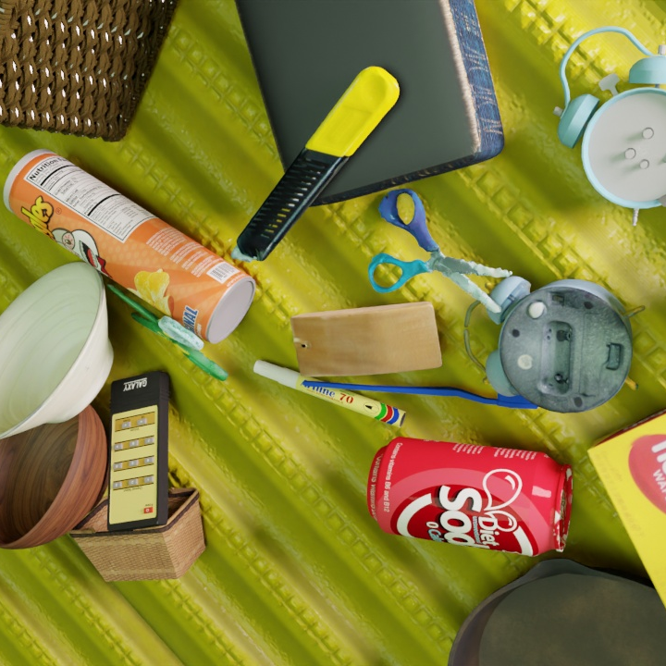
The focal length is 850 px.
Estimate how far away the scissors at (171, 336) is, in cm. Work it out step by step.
Edges: (107, 285), (227, 373)
Actual size across the view: about 12.2 cm
Size in the image = sqrt((227 - 107)^2 + (373 - 285)^2) = 149 px
Depth = focal length * actual size / size in the image = 850 * 12.2 / 149 = 69.6 cm
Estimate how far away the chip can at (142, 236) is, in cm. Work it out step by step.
Edges: (12, 169), (243, 318)
Actual size across the view: about 22.5 cm
Size in the image = sqrt((243 - 12)^2 + (318 - 169)^2) = 275 px
Depth = focal length * actual size / size in the image = 850 * 22.5 / 275 = 69.5 cm
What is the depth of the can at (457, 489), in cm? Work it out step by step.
Edges: (367, 483), (571, 508)
Actual size across the view: about 15.3 cm
Size in the image = sqrt((571 - 367)^2 + (508 - 483)^2) = 206 px
Depth = focal length * actual size / size in the image = 850 * 15.3 / 206 = 63.1 cm
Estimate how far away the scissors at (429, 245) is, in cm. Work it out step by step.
Edges: (369, 279), (503, 308)
Actual size across the view: about 9.7 cm
Size in the image = sqrt((503 - 369)^2 + (308 - 279)^2) = 137 px
Depth = focal length * actual size / size in the image = 850 * 9.7 / 137 = 60.2 cm
